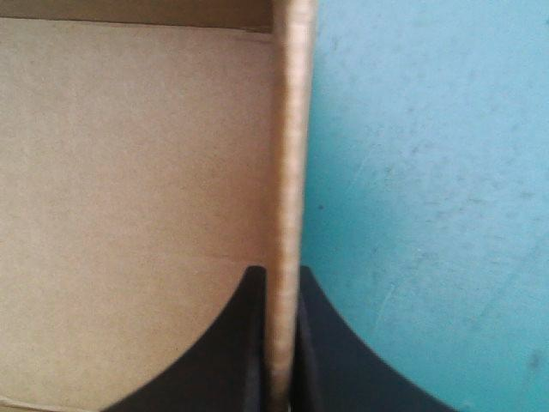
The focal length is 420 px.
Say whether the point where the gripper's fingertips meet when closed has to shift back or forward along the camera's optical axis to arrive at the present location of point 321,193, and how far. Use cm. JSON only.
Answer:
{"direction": "forward", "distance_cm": 6.6}

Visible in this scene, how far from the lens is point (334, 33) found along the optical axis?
17.7 centimetres

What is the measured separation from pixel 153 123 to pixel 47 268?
0.273 ft

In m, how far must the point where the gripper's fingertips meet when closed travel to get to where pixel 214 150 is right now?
0.075

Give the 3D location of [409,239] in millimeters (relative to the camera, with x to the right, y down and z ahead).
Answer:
(60, 23, 188)

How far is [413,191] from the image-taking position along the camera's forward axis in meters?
0.185

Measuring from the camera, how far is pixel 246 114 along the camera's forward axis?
17.2 cm

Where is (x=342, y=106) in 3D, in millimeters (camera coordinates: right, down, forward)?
(30, -34, 181)

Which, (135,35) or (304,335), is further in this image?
(135,35)

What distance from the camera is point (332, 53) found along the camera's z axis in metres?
0.178

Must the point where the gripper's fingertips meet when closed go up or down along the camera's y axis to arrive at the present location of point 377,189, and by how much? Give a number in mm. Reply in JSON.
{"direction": "up", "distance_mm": 31}

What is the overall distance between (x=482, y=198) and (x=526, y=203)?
18 mm

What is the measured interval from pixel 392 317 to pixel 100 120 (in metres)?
0.153

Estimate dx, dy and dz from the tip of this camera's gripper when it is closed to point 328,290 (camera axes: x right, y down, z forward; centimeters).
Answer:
(2.4, 1.6, 7.3)

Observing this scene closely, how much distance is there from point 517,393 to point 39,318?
0.724 ft

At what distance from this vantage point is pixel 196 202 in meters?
0.180

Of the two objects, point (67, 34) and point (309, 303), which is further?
point (67, 34)

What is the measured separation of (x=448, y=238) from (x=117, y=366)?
0.161 meters

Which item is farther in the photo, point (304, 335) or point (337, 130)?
point (337, 130)

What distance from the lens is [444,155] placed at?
0.593 feet

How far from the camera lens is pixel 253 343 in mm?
80

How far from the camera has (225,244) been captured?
18.3 centimetres

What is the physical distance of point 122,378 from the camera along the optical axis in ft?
0.655

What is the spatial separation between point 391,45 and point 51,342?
0.662 feet

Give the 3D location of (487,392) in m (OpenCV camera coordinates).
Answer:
(0.097, 0.094, 0.194)
